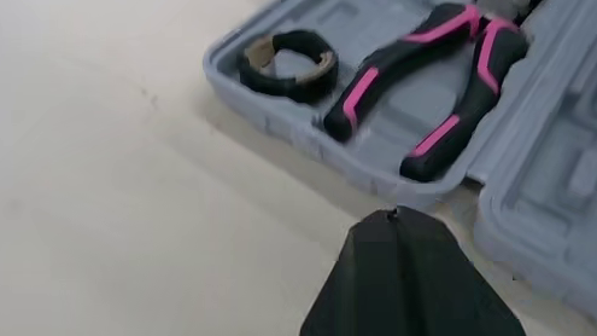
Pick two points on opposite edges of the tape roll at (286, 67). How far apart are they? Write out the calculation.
Actual span ~ 4.3 cm
Edges: (236, 67), (338, 67)
Apparent span = 338 - 236 = 102 px
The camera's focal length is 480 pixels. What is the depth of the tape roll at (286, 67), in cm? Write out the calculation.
Depth = focal length * actual span / apparent span = 480 * 4.3 / 102 = 20.2 cm
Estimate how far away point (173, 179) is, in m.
0.185
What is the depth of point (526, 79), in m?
0.209
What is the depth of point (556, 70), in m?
0.211
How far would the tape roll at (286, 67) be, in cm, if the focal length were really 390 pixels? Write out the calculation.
Depth = focal length * actual span / apparent span = 390 * 4.3 / 102 = 16.4 cm
